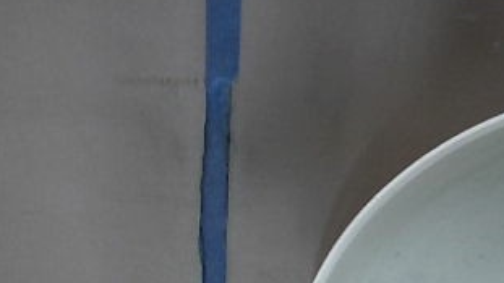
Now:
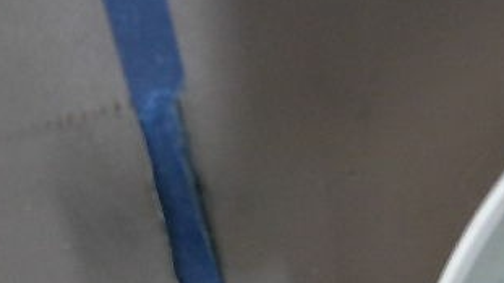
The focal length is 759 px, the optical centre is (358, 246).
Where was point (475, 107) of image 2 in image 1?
[397, 134]
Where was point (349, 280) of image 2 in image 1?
[302, 222]
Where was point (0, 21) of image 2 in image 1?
[149, 20]
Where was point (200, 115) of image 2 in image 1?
[240, 98]
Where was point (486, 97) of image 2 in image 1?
[405, 130]
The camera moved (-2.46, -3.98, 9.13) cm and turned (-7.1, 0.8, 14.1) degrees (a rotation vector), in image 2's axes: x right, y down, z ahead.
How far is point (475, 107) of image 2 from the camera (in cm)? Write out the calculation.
Match in image 1: (397, 134)
Lens distortion: small
With the camera's turn undone = (397, 134) rotated by (7.1, -0.8, -14.1) degrees = (346, 32)
Parallax in x = 346 - 475 = -129 px
Pixels from centre = 346 - 358 = -12 px
Depth = (focal length * move right - pixels from centre * move ahead) / parallax = (759 * (-2.46) - (-12) * 9.13) / (-129) = (-1867.14 - (-109.56)) / (-129) = -1757.58 / (-129) = 13.6 cm
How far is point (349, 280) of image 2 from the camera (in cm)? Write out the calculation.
Match in image 1: (302, 222)
Lens distortion: small
With the camera's turn undone = (302, 222) rotated by (7.1, -0.8, -14.1) degrees = (275, 144)
Parallax in y = 144 - 280 = -136 px
Pixels from centre = 144 - 246 = -102 px
Depth = (focal length * move down - pixels from centre * move ahead) / parallax = (759 * (-3.98) - (-102) * 9.13) / (-136) = (-3020.82 - (-931.26)) / (-136) = -2089.56 / (-136) = 15.4 cm
